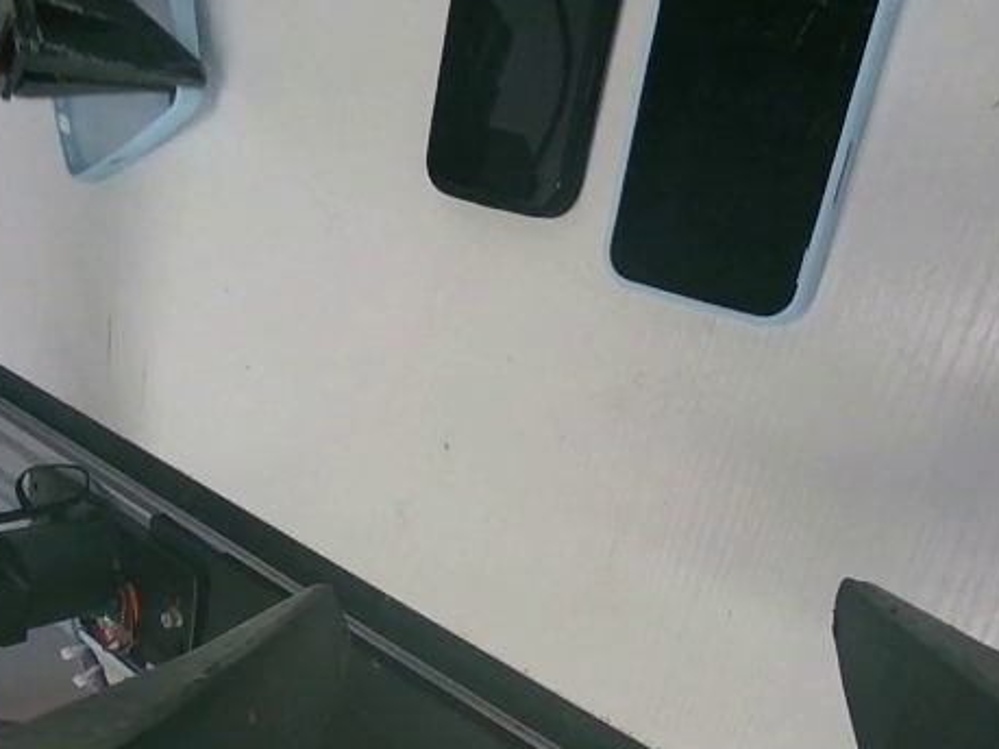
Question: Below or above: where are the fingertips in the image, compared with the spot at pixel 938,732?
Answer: Above.

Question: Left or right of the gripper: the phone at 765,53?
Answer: Right.

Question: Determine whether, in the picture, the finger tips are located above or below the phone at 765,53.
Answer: Below.

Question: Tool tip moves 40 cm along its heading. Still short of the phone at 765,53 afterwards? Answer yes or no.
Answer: No.

